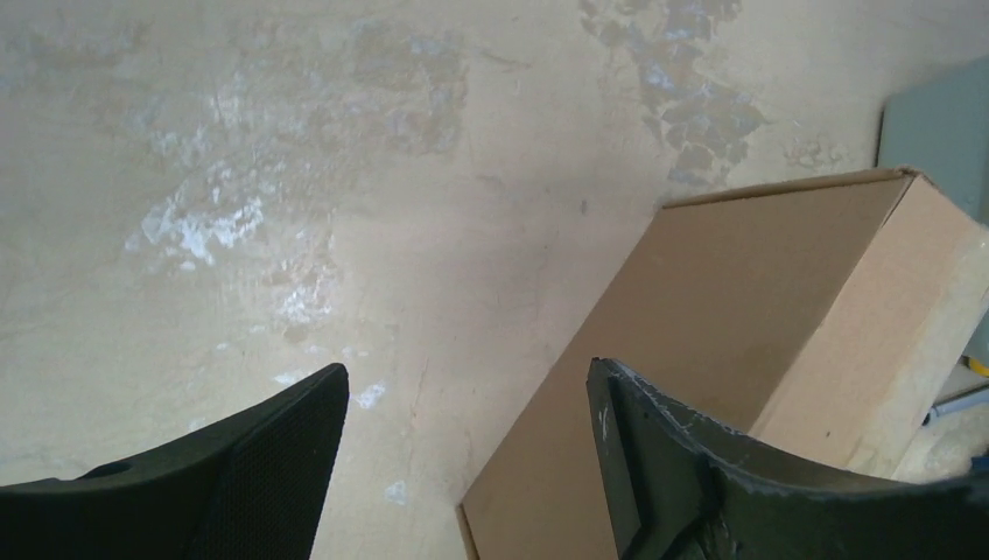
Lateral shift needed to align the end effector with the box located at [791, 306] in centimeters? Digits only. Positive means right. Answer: 12.3
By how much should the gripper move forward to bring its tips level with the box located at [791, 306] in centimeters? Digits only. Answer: 4.5
